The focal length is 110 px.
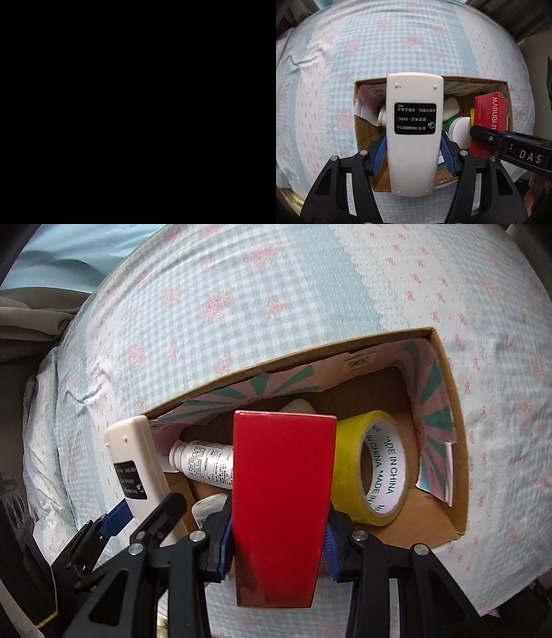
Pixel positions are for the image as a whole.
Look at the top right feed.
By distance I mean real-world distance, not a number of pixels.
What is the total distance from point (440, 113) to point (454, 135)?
127 millimetres

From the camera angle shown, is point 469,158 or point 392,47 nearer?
point 469,158

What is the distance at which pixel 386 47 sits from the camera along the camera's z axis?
0.230 metres

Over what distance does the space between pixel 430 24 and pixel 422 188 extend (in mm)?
404

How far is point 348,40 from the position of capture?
21.9 cm

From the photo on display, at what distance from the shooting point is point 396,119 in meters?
0.095

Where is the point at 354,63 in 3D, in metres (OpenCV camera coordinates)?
(-0.150, -0.117, 0.218)

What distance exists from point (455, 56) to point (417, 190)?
0.308 metres

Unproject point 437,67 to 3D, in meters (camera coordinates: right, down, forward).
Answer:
(0.058, -0.106, 0.245)

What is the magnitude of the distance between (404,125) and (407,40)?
24.6 centimetres

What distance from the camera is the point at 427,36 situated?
0.247m

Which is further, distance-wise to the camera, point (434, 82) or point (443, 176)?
point (443, 176)

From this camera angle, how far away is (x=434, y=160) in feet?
0.325

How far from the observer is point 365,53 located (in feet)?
0.728

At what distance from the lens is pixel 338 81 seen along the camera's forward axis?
0.211 metres

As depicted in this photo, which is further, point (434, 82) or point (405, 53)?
point (405, 53)

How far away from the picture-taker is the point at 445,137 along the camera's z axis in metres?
0.099
